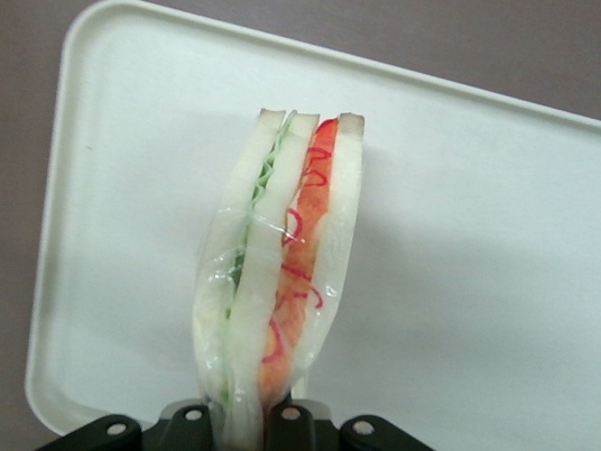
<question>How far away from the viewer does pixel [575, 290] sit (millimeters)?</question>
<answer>252 millimeters</answer>
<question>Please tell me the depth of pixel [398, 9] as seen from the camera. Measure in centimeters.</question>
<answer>22.8 centimeters</answer>
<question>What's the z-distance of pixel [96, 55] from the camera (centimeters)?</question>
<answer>23.5 centimeters</answer>
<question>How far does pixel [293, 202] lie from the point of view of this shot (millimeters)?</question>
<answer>155 millimeters</answer>
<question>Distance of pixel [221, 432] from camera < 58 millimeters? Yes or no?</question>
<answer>no</answer>
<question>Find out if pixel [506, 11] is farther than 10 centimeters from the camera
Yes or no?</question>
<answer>yes</answer>
